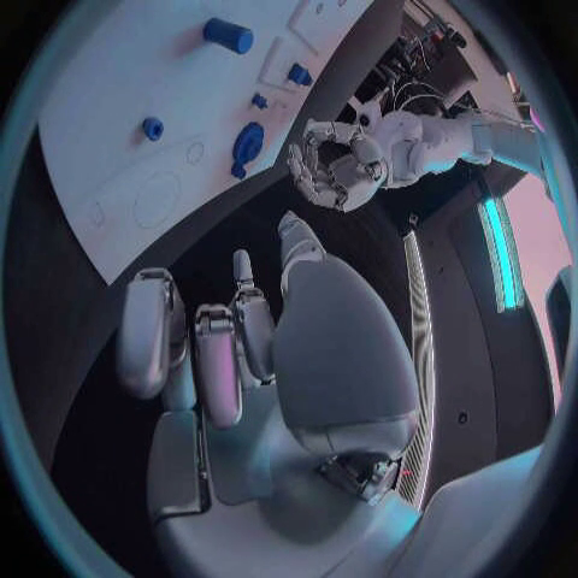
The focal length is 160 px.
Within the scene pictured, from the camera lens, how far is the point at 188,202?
19.6 centimetres

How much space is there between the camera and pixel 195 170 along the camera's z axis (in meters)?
0.166

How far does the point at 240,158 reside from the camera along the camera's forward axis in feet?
0.698

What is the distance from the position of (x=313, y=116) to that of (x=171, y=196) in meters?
0.388

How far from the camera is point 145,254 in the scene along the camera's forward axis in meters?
0.180

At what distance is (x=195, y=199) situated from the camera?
20.6cm

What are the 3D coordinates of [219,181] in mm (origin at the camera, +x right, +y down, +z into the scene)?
(-106, -140, 230)

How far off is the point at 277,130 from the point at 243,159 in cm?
10.8

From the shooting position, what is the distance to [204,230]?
0.304m

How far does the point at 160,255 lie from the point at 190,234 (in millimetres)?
71

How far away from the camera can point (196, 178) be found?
179 millimetres

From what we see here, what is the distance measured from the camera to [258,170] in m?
0.329

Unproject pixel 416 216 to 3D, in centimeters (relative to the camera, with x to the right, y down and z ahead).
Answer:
(218.4, -96.6, 207.3)

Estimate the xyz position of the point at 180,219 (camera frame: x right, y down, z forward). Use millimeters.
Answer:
(-153, -81, 200)

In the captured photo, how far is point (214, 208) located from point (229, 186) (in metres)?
0.052

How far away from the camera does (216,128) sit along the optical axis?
14.5cm
